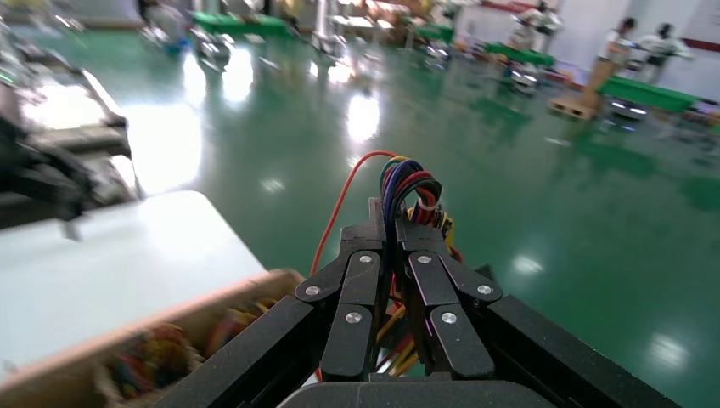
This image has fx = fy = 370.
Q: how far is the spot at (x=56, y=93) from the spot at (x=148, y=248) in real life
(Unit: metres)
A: I'd say 1.03 meters.
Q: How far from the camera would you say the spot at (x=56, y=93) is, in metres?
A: The spot at (x=56, y=93) sits about 1.53 meters away.
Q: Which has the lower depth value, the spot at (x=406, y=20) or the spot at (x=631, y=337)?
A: The spot at (x=631, y=337).
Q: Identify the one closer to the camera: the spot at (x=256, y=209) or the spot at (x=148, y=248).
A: The closer one is the spot at (x=148, y=248).
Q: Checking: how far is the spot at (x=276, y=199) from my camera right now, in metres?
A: Approximately 2.76 meters.
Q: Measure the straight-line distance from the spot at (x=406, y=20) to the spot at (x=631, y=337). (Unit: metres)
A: Approximately 7.73 meters.
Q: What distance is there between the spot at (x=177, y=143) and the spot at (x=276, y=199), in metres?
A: They're about 1.25 meters apart.
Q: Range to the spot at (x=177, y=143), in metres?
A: Somewhere near 3.29 meters.
